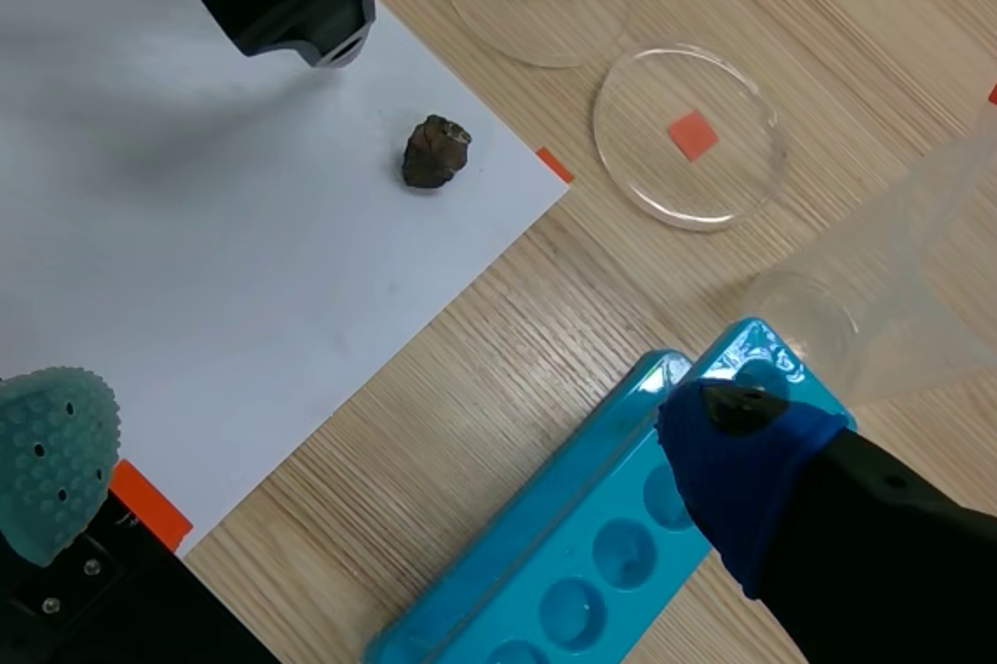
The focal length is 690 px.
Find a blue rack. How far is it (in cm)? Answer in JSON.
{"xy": [584, 600], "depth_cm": 21.2}
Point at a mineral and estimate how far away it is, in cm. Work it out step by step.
Position in the image: (436, 150)
Edges: (425, 189), (447, 121)
Span in pixels = sqrt((447 - 425)**2 + (189 - 121)**2) = 71 px
Real span ~ 2.8 cm
Distance from the camera = focal length * real span / span in pixels = 690 * 2.8 / 71 = 27.2 cm
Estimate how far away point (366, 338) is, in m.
0.267
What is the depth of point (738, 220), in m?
0.307
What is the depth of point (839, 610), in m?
0.077
